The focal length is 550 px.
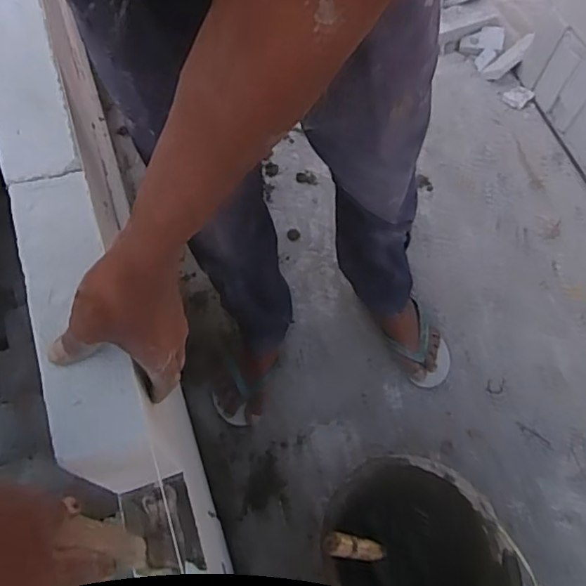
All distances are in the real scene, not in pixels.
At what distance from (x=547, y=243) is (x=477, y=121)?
0.367 metres

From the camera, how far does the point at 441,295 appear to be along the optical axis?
118.1cm

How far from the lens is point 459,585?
0.878 metres

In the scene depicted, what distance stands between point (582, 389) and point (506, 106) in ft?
2.446

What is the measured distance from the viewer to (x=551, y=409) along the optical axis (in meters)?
1.072

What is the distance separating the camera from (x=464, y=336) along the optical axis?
113.4cm

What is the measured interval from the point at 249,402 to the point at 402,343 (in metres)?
0.318

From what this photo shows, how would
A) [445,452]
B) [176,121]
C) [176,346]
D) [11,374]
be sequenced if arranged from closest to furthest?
[176,121], [176,346], [445,452], [11,374]

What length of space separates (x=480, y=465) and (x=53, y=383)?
0.818 metres

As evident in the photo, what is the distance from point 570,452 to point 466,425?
7.85 inches

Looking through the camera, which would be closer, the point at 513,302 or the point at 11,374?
the point at 513,302

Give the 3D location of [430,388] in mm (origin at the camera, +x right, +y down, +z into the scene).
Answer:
(267, 185, 1064)

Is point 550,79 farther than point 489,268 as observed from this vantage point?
Yes

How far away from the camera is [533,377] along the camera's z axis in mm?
1101

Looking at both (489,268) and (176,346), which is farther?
(489,268)

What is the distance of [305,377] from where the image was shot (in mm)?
1091

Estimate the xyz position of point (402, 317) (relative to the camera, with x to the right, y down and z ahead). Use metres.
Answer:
(0.216, 0.048, 1.080)

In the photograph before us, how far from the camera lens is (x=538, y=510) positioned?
0.986 m

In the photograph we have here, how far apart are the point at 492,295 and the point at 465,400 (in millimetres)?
252

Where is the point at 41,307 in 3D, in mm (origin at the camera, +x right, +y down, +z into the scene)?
(-214, 12, 466)

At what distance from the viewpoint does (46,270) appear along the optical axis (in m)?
0.483

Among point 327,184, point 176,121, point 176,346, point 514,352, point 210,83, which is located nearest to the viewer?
point 210,83

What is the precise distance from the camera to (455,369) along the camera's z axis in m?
1.093
